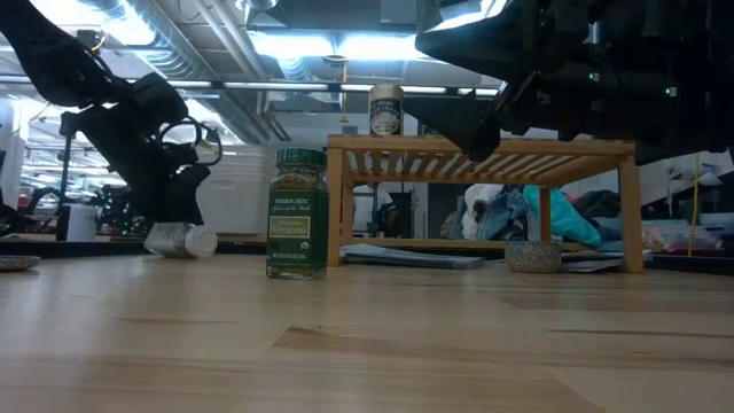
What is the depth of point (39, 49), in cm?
43.1
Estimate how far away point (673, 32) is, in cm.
28.5
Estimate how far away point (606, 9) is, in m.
0.31
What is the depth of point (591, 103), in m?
0.28
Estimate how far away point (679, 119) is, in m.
0.28
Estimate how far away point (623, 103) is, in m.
0.28
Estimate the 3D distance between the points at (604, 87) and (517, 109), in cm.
6.6
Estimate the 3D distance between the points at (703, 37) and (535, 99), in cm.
16.8
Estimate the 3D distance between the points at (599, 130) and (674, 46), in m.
0.08
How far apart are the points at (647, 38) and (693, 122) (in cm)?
7.7
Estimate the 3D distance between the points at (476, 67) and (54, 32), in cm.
49.9
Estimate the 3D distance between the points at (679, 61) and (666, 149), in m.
0.08
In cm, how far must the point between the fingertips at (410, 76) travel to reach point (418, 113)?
4.3
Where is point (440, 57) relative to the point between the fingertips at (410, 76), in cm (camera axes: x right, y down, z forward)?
1.7, 0.3, -4.5
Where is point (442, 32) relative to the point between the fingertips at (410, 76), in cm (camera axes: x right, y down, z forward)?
1.8, -1.5, -4.5
